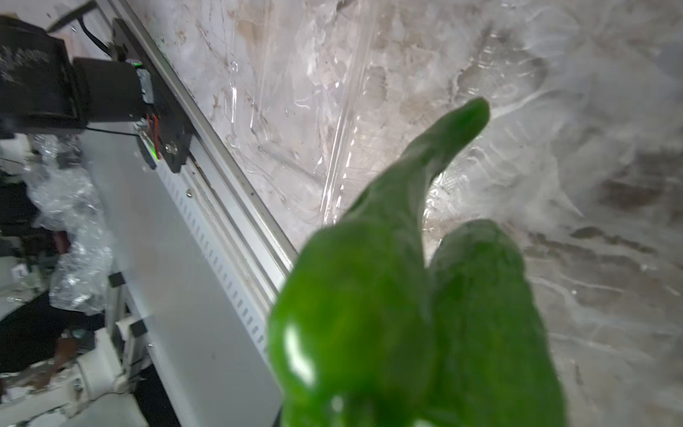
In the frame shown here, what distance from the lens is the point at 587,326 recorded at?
129 millimetres

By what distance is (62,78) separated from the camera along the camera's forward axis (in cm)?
27.2

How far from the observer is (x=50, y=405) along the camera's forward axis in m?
0.69

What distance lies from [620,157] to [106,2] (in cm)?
55.2

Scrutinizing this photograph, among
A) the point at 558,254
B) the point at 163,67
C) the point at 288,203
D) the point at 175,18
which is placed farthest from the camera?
the point at 163,67

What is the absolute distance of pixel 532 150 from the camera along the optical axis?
12.6 centimetres

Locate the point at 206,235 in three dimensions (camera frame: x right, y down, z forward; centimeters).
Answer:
(-15.7, 2.3, 33.2)

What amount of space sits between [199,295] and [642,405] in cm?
41.3

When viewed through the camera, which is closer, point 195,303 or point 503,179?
point 503,179

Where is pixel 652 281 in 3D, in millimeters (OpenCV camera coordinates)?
(121, 24, 113)

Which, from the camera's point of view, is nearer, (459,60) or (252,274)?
(459,60)

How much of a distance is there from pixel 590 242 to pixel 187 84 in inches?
13.48

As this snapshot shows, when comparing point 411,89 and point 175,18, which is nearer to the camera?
point 411,89

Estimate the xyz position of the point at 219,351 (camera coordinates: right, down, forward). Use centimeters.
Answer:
(-16.3, 17.1, 38.7)

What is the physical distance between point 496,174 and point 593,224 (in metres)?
0.04

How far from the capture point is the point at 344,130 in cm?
18.5

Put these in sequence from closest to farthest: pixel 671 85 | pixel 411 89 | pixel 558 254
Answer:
pixel 671 85 → pixel 558 254 → pixel 411 89

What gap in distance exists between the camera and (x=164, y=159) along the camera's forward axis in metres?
0.36

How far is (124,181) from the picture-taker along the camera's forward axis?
1.564 ft

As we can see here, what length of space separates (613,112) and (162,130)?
0.38 meters

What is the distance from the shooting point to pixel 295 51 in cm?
19.5

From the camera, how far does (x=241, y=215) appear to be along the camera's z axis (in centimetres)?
28.2

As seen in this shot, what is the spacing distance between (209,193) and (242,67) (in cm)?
13.9
